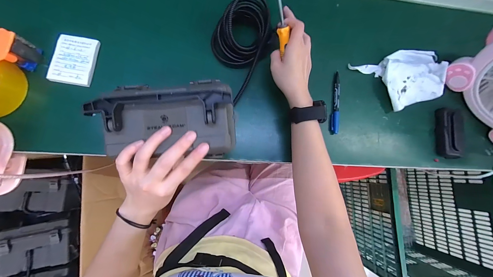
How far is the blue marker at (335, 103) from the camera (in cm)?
43.6
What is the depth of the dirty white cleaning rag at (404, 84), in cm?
45.3
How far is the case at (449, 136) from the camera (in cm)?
44.5
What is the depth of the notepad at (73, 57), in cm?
37.6
